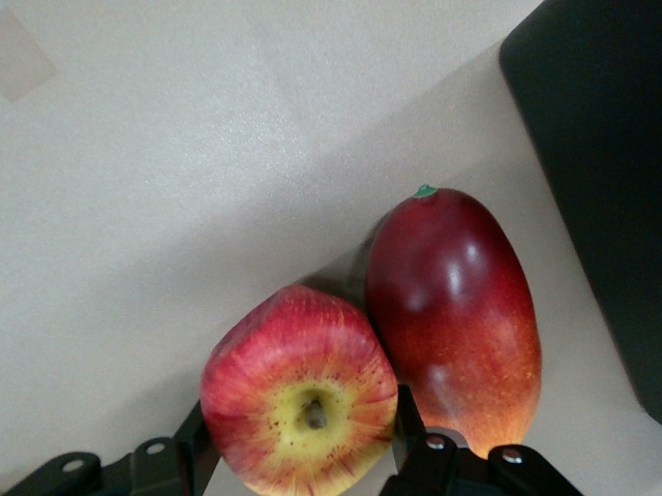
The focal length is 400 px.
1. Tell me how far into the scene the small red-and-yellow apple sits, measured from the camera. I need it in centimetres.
12.9cm
